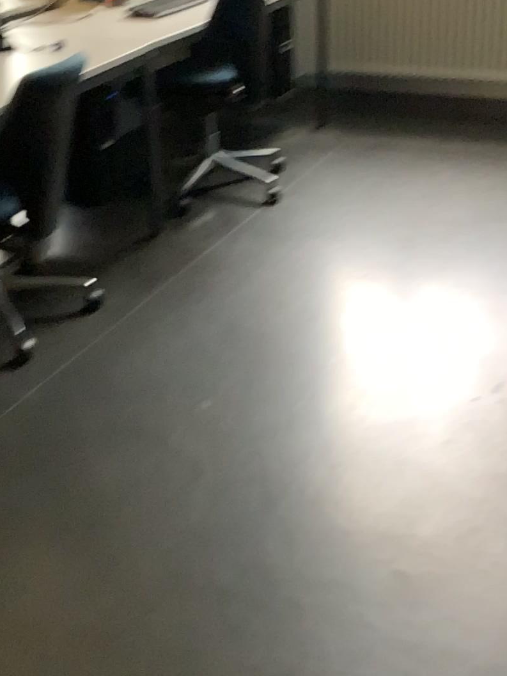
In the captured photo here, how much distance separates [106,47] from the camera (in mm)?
3279

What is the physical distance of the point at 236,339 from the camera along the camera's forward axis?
3.08 m

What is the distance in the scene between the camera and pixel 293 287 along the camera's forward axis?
3380 mm

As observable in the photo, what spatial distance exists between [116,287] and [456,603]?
1723 millimetres

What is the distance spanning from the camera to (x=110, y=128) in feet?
12.3

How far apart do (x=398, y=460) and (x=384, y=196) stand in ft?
5.77

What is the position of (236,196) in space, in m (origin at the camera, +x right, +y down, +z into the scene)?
(-0.07, -0.57, 4.10)

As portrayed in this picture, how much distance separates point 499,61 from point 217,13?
1.68 m

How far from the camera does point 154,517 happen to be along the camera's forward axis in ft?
7.69

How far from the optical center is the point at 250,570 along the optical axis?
7.17 ft

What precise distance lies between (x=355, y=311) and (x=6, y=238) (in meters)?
1.10

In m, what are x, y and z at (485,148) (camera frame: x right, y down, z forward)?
(1.01, -0.83, 4.50)

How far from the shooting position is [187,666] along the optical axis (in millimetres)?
1954

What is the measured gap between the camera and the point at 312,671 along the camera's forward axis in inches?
76.5

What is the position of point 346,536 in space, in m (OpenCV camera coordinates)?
(0.20, 0.43, 2.28)

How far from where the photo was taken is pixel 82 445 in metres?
2.61
